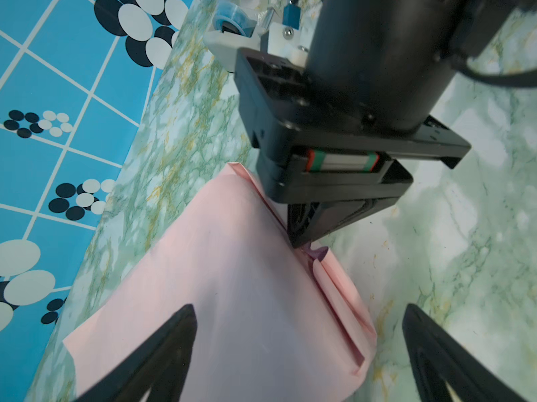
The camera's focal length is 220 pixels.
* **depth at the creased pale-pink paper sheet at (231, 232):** 15.4 centimeters
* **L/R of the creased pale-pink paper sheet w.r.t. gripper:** Left
